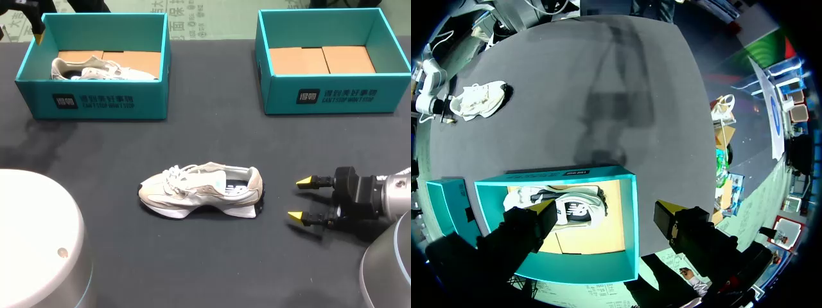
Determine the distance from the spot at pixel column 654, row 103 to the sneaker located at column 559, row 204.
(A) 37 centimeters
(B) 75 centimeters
(A) 37 centimeters
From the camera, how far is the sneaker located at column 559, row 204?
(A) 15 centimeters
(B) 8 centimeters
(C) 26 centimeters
(C) 26 centimeters
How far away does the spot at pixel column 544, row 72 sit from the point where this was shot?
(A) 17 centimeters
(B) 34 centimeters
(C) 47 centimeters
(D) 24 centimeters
(B) 34 centimeters
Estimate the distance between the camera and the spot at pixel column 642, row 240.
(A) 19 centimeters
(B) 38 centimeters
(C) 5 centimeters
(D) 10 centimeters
(B) 38 centimeters
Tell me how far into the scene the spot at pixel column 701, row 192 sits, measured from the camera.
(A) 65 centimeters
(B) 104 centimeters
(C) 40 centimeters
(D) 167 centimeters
(C) 40 centimeters
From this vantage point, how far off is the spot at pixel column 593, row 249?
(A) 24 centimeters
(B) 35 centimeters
(B) 35 centimeters
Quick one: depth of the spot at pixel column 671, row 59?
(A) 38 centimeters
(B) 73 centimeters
(A) 38 centimeters
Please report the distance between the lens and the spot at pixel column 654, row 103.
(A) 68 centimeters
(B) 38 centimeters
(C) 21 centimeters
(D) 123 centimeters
(B) 38 centimeters
